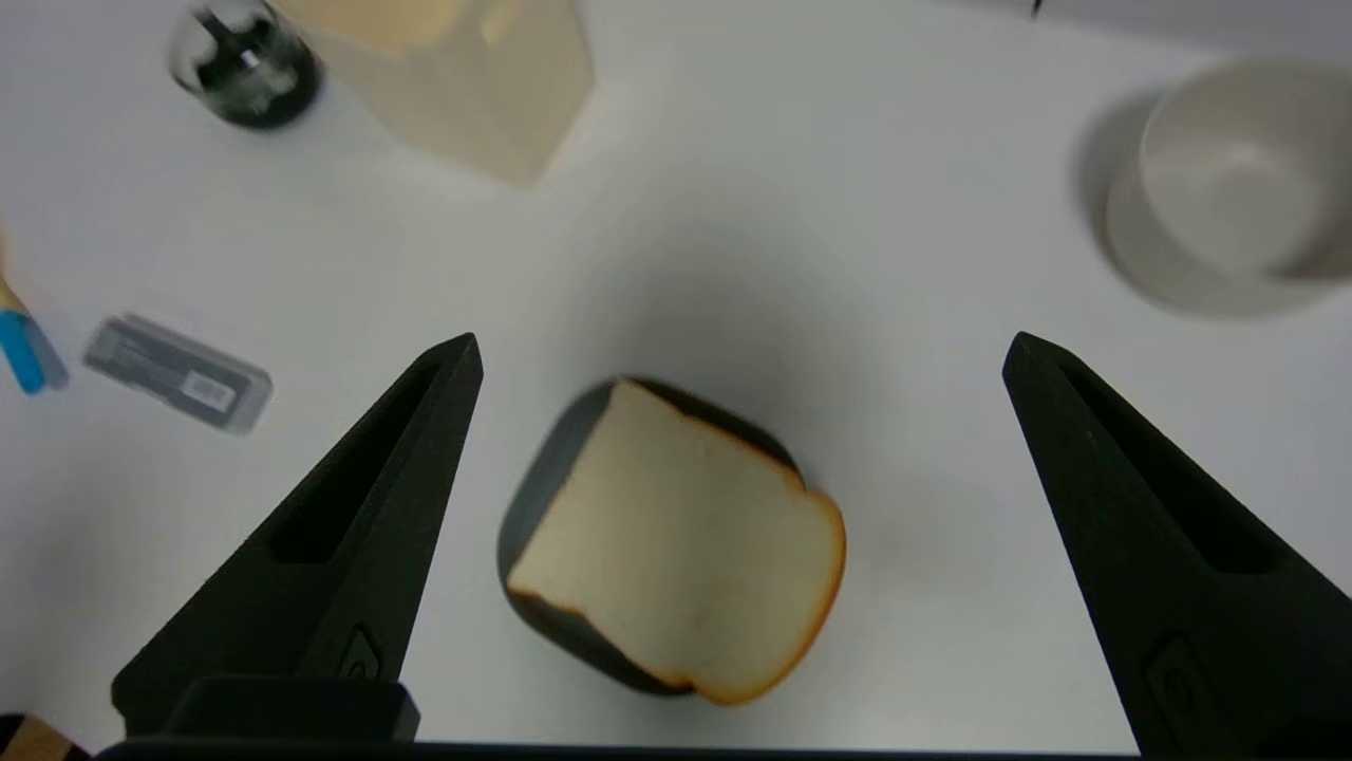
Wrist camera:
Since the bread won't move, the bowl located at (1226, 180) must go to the left in the image to meet it.
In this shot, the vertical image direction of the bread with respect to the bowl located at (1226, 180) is down.
